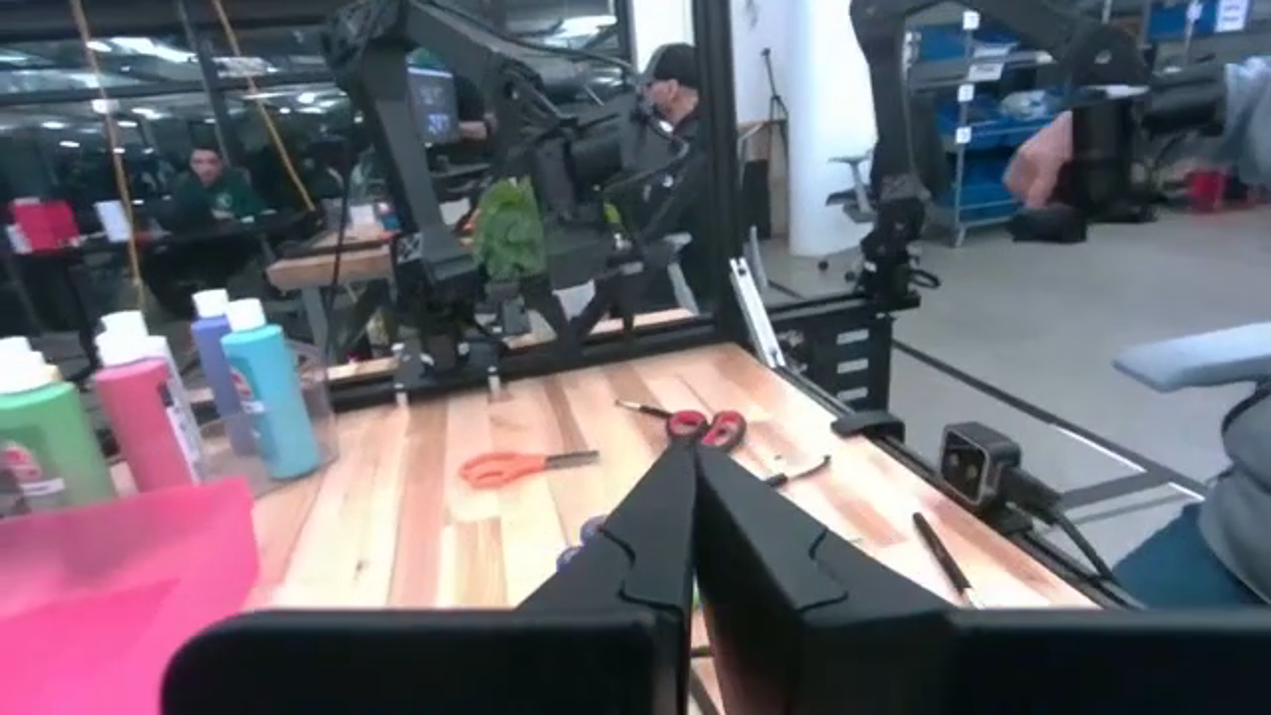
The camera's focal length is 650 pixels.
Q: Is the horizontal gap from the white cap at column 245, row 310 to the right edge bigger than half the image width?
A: yes
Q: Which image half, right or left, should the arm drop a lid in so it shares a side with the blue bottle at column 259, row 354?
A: left
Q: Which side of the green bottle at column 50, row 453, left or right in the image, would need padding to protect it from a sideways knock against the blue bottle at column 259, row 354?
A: right
